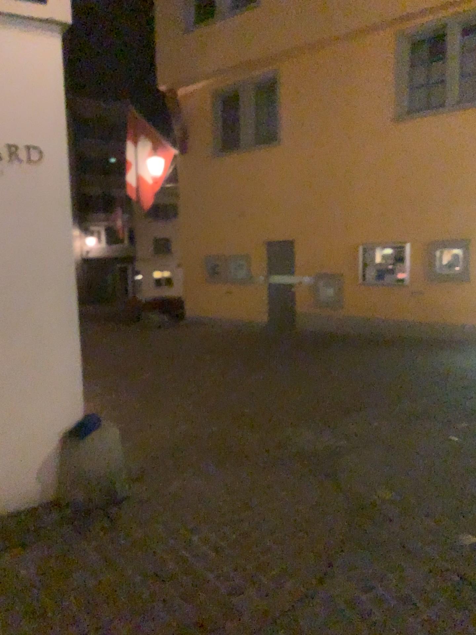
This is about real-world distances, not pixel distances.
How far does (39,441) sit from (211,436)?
5.04 feet

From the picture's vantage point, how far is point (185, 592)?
256cm

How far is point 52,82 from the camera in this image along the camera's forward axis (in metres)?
3.30

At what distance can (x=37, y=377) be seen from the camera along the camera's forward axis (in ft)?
11.3

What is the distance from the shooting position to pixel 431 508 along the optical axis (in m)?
3.35

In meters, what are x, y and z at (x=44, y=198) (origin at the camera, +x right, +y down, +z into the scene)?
(-1.21, -0.71, 3.36)

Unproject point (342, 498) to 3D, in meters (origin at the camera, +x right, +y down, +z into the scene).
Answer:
(0.70, 1.24, 3.53)

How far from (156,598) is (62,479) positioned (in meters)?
1.30

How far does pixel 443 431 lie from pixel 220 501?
2.20 metres

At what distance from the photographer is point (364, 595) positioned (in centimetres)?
251

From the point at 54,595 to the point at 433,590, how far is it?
5.93 ft

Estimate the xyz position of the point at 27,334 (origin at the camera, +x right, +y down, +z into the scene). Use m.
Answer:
(-1.33, 0.15, 3.38)

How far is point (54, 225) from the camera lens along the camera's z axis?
3.41m

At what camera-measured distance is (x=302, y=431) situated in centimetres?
469

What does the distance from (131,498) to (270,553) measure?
1040 mm

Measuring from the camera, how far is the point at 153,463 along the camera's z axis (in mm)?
4000

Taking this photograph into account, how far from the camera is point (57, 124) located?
3.34 m
